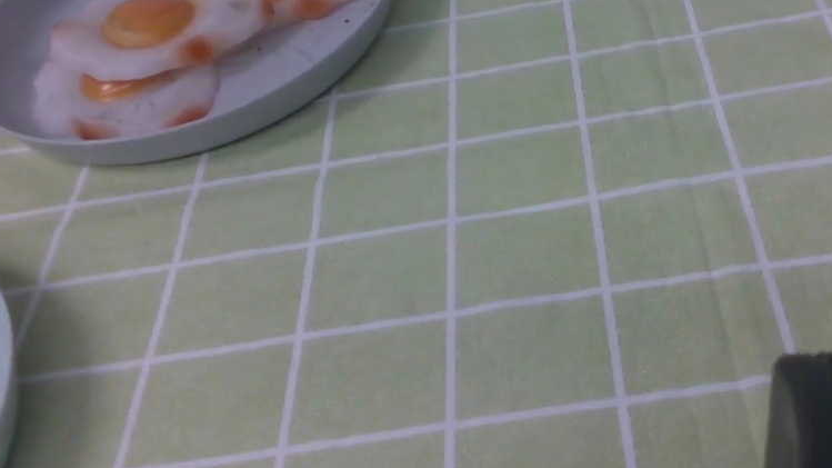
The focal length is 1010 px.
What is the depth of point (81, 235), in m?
0.364
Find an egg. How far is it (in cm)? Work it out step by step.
Position in the image: (169, 25)
Edge pixels: (49, 49), (265, 2)
Size in pixels = √((265 - 49)² + (49 - 2)²) = 221 px
Physical size ≈ 8.7 cm
Depth = focal length · physical size / size in pixels = 1010 · 8.7 / 221 = 39.8 cm
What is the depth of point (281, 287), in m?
0.328
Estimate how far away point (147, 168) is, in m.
0.385
